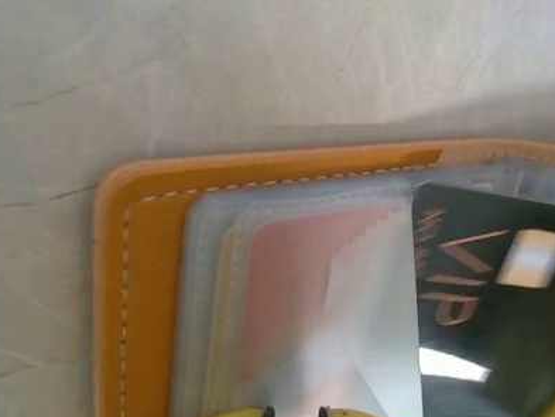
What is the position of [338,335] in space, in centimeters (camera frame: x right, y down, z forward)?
(1.0, 2.1, 9.1)

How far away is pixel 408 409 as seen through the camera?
10.7 cm

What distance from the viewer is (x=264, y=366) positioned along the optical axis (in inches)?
3.43

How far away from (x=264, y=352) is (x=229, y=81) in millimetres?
41

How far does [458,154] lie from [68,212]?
0.07 m

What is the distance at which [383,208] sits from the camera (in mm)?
86

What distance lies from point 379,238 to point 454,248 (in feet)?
0.05

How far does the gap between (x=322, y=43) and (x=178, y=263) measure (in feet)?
0.12

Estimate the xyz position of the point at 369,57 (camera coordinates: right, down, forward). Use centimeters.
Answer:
(1.4, -2.2, 8.2)

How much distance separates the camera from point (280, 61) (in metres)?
0.07

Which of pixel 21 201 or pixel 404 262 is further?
pixel 404 262

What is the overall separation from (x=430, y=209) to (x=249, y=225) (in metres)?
0.03

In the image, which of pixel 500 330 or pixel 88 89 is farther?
pixel 500 330

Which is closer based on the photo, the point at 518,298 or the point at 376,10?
the point at 376,10

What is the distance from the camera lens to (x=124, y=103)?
0.07 meters

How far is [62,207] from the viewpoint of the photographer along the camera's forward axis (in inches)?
2.62

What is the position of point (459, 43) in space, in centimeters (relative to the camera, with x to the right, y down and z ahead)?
(3.0, -2.7, 9.2)

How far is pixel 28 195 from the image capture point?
64mm

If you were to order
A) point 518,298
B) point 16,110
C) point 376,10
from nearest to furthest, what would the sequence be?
point 16,110, point 376,10, point 518,298

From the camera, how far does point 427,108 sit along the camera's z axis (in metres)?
0.09

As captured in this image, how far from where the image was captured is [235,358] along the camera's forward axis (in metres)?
0.08

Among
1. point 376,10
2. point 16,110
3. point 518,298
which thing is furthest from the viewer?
point 518,298
